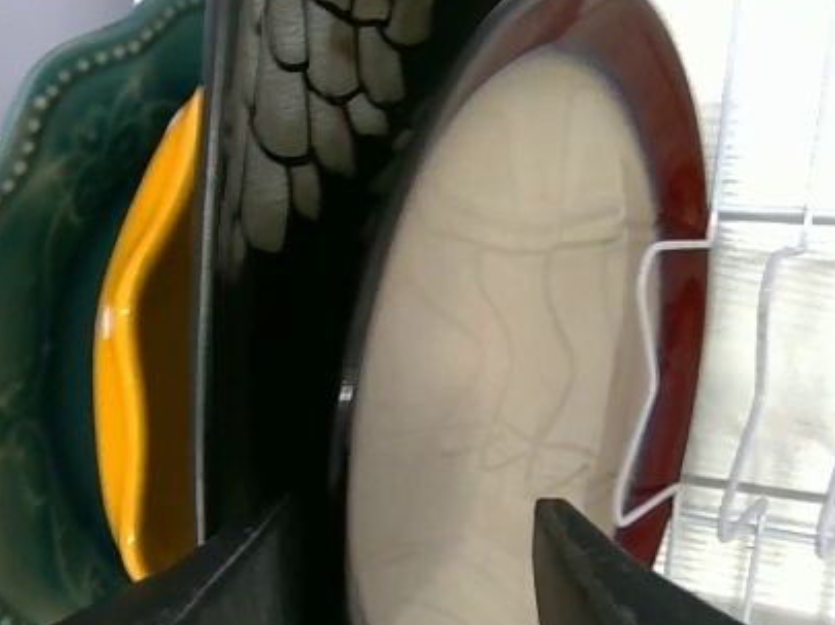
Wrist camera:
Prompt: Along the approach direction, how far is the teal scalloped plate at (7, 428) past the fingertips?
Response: approximately 2.6 centimeters

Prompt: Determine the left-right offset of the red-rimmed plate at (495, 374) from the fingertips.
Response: 1.7 centimeters to the right

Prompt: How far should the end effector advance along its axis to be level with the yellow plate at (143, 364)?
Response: approximately 2.1 centimeters

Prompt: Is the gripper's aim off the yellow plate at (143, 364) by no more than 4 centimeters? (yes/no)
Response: no

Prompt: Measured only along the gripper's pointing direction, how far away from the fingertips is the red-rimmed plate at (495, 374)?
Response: approximately 5.8 centimeters

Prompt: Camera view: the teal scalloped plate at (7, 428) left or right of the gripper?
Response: left

